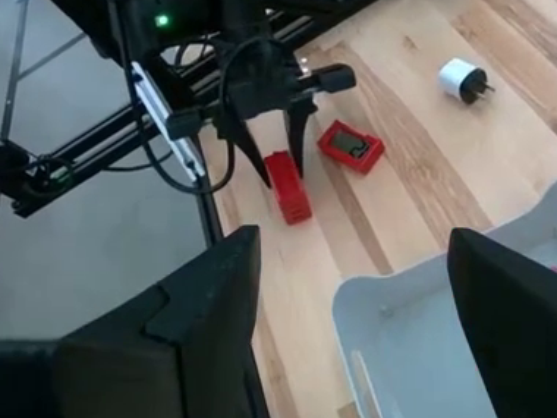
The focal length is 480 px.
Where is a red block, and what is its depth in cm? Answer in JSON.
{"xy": [279, 163], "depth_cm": 46.9}
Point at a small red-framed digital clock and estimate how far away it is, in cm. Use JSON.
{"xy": [355, 148], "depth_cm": 47.4}
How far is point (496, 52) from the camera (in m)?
0.479
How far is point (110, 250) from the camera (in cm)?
194.9
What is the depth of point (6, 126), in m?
2.774
